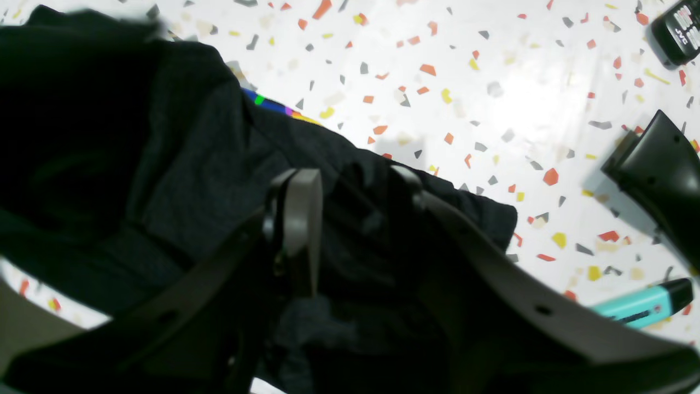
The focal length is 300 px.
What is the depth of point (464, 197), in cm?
24.1
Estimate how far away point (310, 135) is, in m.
0.235
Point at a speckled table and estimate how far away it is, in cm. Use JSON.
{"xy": [493, 99], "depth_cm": 25.2}
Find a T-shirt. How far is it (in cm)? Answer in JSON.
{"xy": [209, 164], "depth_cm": 20.1}
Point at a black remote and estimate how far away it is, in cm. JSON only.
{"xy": [678, 27], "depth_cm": 25.9}
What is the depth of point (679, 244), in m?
0.248
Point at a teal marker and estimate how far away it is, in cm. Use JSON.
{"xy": [637, 307], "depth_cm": 24.6}
